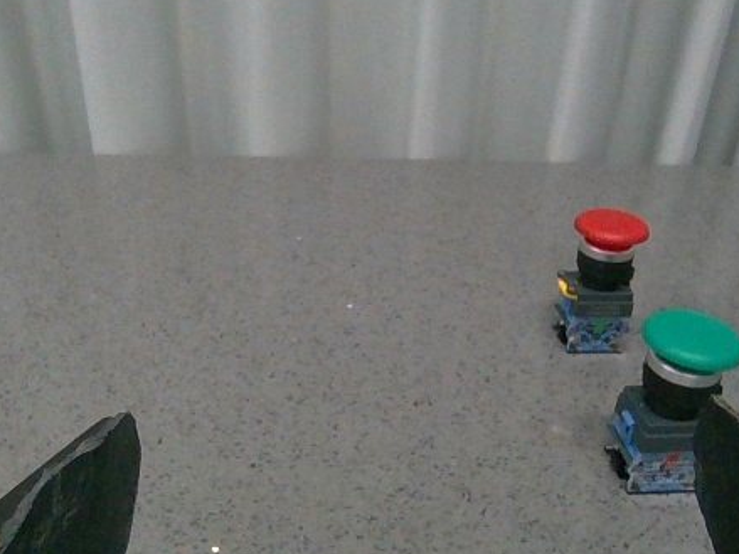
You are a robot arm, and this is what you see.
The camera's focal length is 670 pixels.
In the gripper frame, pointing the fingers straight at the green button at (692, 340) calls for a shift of 13 centimeters to the right and 8 centimeters down.
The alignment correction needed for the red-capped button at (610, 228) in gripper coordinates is 13 centimeters to the right and 8 centimeters down.
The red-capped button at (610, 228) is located 30 centimeters from the end effector's fingertips.
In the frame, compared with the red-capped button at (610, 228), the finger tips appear lower.
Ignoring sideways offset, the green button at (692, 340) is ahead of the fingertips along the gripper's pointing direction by 15 centimeters.
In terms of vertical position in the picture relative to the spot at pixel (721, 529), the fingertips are further up.
